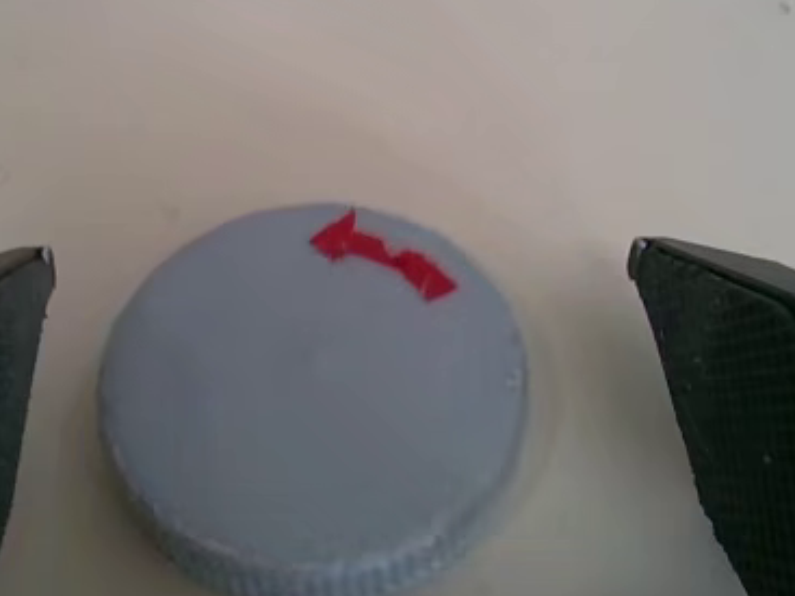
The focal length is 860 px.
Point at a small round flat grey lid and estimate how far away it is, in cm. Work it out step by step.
Pixel: (315, 395)
Endpoints: (100, 405), (525, 405)
Apparent size = 525 - 100 = 425 px
Physical size: about 4.5 cm
Distance from the camera = focal length * physical size / apparent size = 860 * 4.5 / 425 = 9.1 cm
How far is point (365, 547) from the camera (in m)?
0.079
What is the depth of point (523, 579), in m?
0.088
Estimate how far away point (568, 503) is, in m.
0.093
